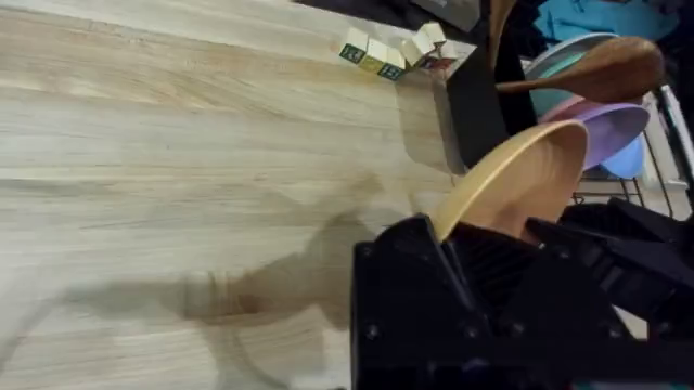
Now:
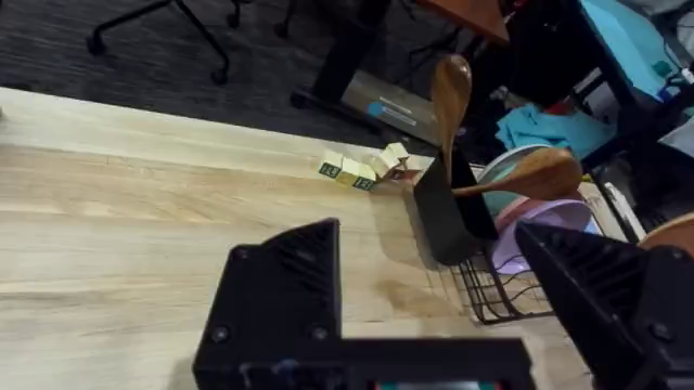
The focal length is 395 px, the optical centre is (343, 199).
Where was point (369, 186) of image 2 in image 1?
[396, 75]
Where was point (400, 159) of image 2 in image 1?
[436, 44]
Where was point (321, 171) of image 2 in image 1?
[342, 54]
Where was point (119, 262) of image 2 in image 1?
[115, 150]
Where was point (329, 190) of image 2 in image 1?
[350, 77]
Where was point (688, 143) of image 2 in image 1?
out of view
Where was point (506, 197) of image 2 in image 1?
[557, 97]
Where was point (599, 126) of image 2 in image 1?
[654, 16]
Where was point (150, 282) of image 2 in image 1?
[151, 174]
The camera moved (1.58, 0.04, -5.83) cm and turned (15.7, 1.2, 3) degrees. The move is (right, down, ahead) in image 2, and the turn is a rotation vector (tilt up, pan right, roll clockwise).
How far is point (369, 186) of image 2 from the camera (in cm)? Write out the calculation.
Same point in image 1: (396, 75)
Lens distortion: small
With the camera's turn undone = (396, 75) rotated by (-15.7, -1.2, -3) degrees = (382, 185)
Disparity in x = 382 - 369 = 13 px
Pixels from centre = 382 - 343 = 39 px
Depth = (focal length * move right - pixels from centre * move ahead) / disparity = (395 * 1.58 - 39 * (-5.83)) / 13 = (624.1 - (-227.37)) / 13 = 851.47 / 13 = 65.5 cm
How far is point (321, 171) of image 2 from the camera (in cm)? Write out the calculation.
Same point in image 1: (342, 54)
Lens distortion: small
With the camera's turn undone = (342, 54) rotated by (-15.7, -1.2, -3) degrees = (330, 169)
Disparity in x = 330 - 321 = 9 px, too small to triangulate
Estimated depth: about 64.4 cm
